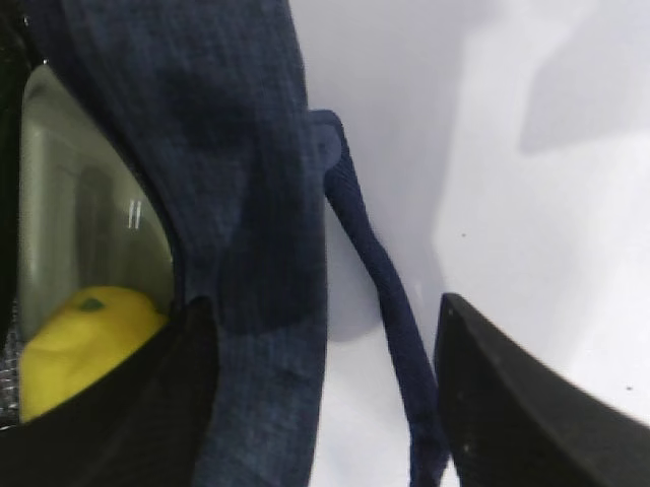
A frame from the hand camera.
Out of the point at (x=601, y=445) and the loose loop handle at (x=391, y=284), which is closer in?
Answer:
The point at (x=601, y=445)
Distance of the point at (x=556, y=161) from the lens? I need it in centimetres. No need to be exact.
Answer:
Roughly 18 centimetres
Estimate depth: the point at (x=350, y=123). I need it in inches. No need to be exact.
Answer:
Roughly 9 inches
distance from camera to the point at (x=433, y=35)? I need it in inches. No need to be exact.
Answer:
Roughly 8 inches
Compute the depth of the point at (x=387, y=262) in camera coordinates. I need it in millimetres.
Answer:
Roughly 220 millimetres
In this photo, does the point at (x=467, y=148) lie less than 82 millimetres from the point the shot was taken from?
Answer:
No
